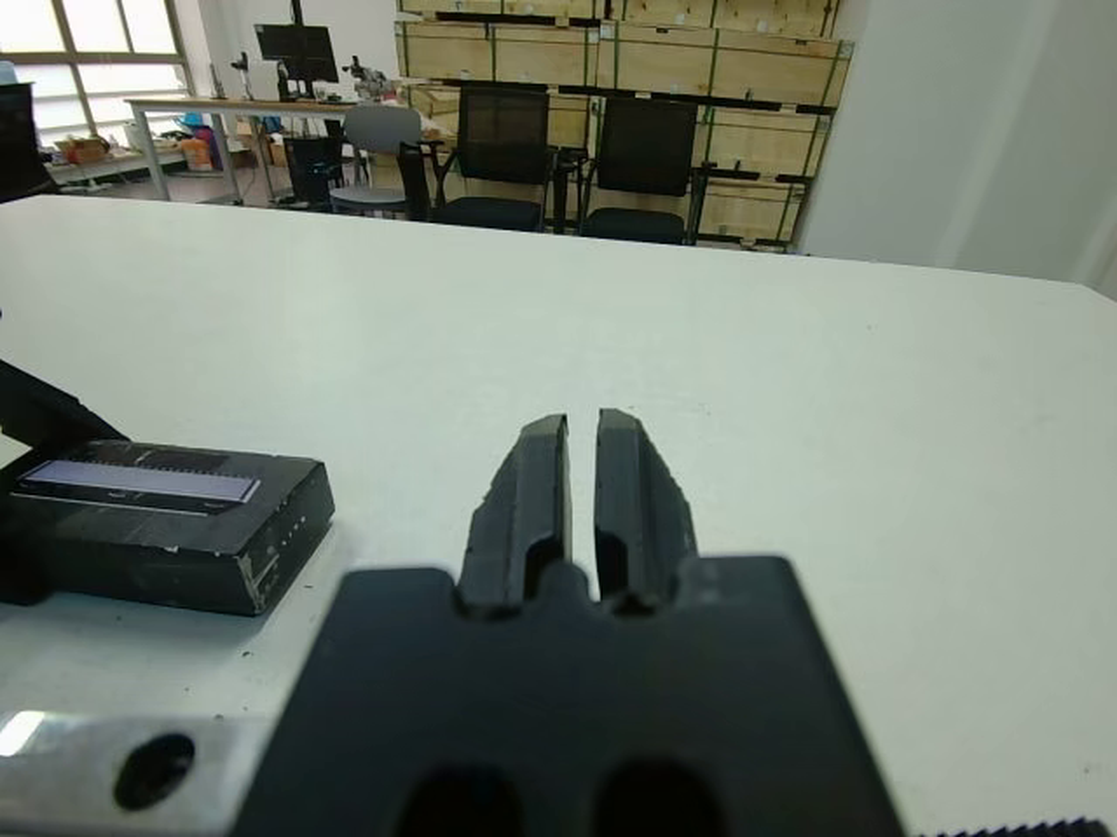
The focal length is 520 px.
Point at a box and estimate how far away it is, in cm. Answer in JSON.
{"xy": [194, 555], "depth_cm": 15.7}
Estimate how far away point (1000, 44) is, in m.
1.575
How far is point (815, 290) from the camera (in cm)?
46.7
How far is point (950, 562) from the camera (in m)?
0.205
